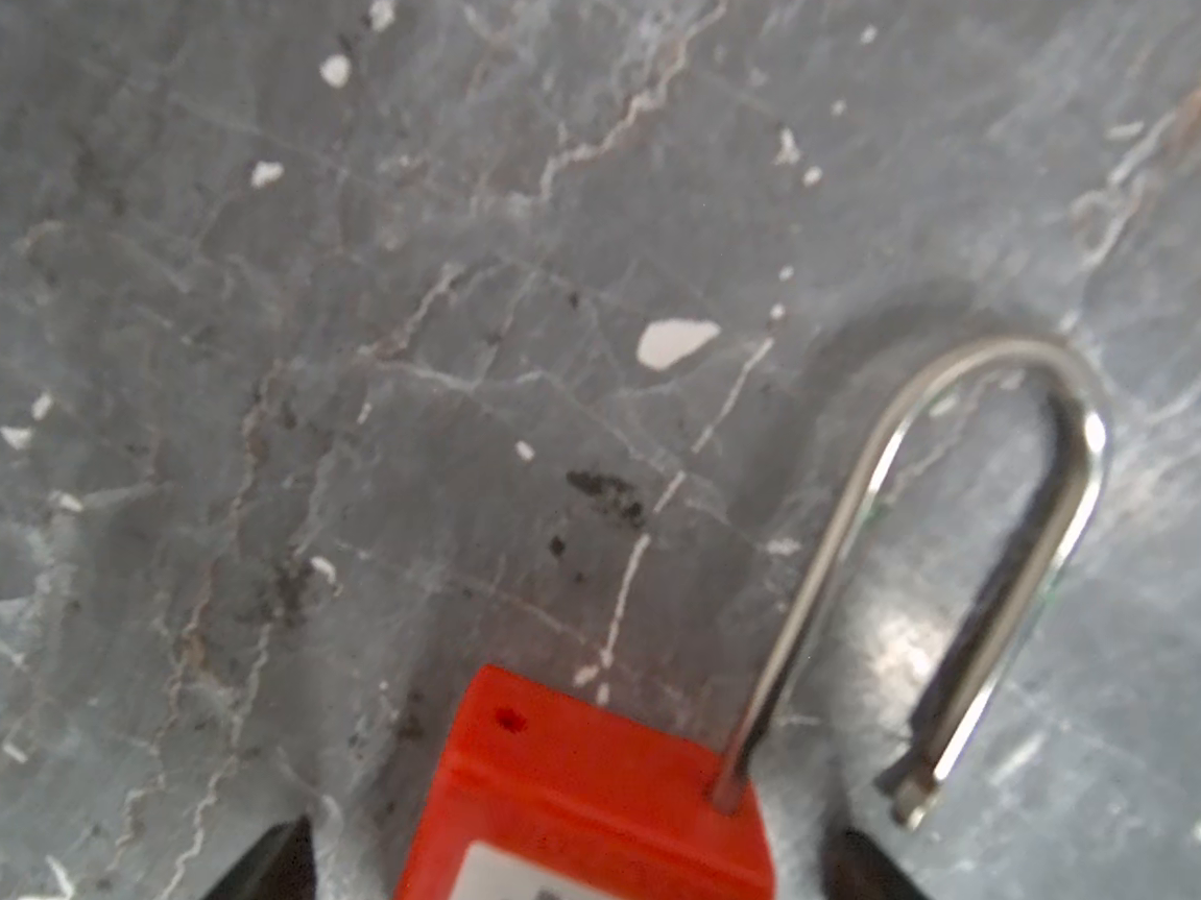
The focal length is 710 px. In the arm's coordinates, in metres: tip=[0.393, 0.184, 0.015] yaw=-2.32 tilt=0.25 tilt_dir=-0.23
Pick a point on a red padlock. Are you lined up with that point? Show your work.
Red padlock: pixel (563, 896)
Spot straight below the gripper: (560, 863)
Gap right in the image ≈ 0.002 m
Gap up in the image ≈ 0.010 m, ignoring height (the point only appears below the landing spot because of the viewpoint)
Image right, in the arm's axes = (cos(yaw), sin(yaw)) = (cos(-2.32), sin(-2.32)) = (-0.681, -0.732)
Image up, in the arm's axes = (-sin(yaw), cos(yaw)) = (0.732, -0.681)
Move = gap right × image right + gap up × image up = 0.002 × (-0.681, -0.732) + 0.010 × (0.732, -0.681) = (0.006, -0.008) m
New position = tip + move = (0.393, 0.184) + (0.006, -0.008) = (0.399, 0.176) m
Length of the move = √(0.006² + (-0.008)²) = 0.010 m
Lined up (within 0.02 m)? 0.010 < 0.02, so yes
